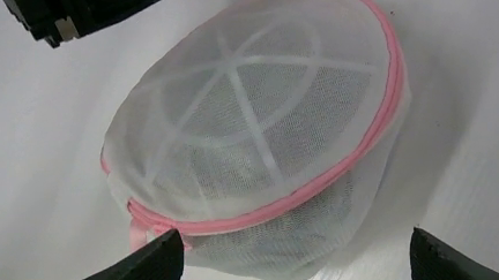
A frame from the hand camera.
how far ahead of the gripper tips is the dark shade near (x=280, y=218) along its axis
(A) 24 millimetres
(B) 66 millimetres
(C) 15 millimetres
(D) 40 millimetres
(D) 40 millimetres
